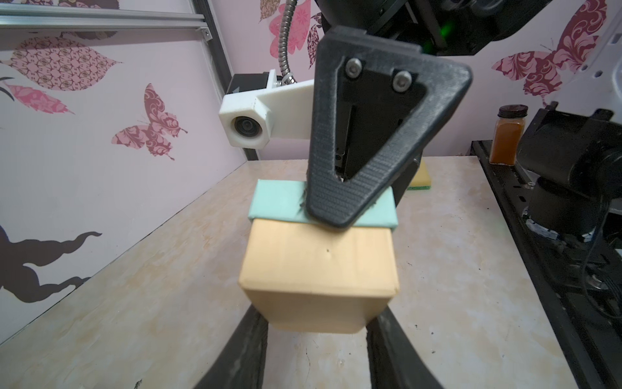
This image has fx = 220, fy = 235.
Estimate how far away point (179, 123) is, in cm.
63.2
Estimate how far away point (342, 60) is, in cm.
9.1
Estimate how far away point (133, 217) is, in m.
0.529
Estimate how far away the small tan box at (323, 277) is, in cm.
6.6
